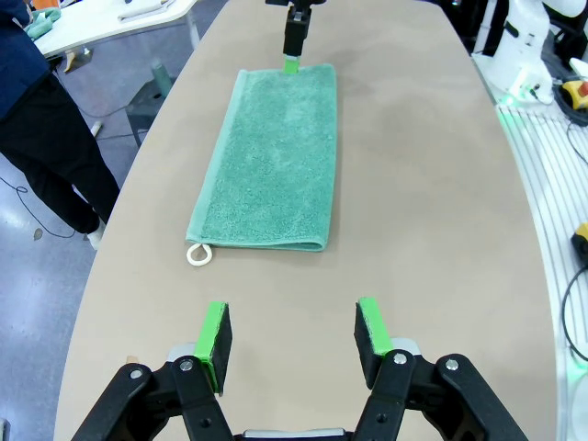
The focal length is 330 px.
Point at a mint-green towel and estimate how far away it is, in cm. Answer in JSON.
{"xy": [266, 195], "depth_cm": 42.2}
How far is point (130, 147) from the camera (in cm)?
177.5
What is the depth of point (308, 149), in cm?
45.8
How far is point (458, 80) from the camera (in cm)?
53.2
